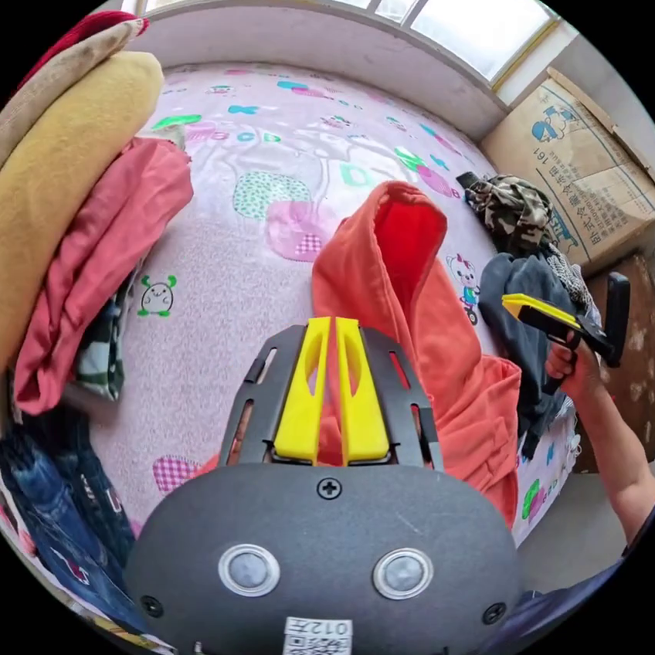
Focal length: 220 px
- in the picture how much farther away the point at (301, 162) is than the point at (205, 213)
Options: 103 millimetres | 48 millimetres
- 103 millimetres
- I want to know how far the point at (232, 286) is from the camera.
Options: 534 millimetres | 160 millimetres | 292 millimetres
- 292 millimetres
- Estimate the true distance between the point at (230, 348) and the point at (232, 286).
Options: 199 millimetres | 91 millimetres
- 91 millimetres
